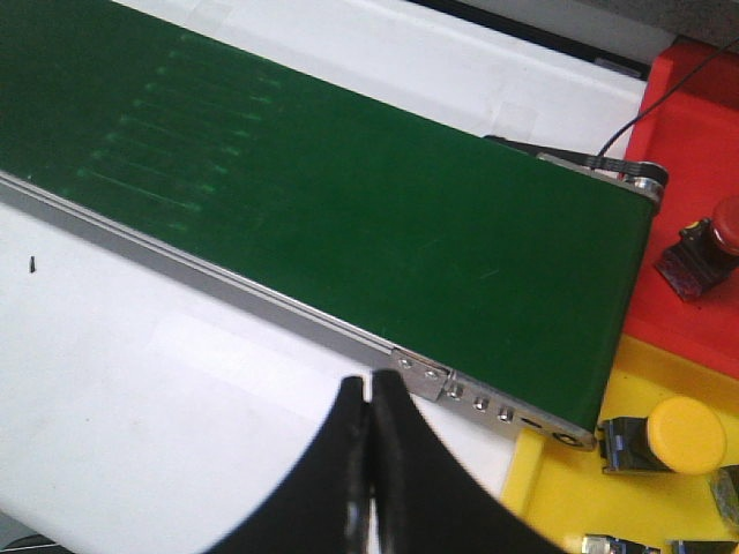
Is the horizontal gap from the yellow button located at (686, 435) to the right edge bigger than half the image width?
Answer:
no
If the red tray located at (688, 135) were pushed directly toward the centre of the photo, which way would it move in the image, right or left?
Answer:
left
